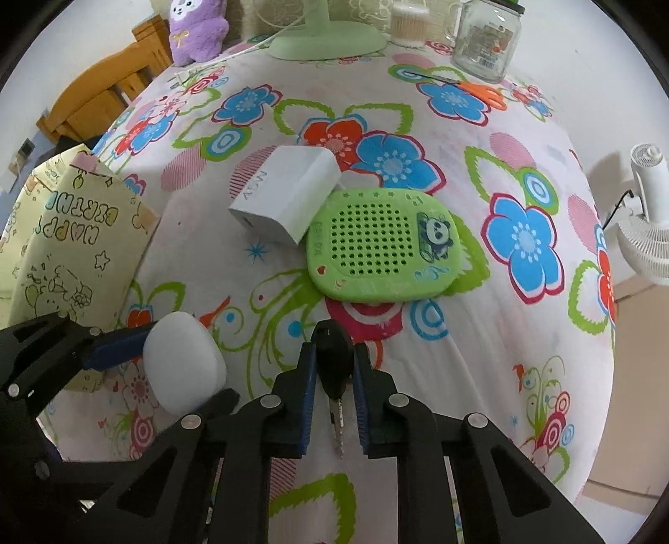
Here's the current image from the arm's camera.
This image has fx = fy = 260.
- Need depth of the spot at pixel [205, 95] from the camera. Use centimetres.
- Approx. 22.9 cm
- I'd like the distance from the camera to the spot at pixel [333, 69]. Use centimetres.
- Approx. 22.2 cm
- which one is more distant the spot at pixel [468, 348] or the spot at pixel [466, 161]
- The spot at pixel [466, 161]
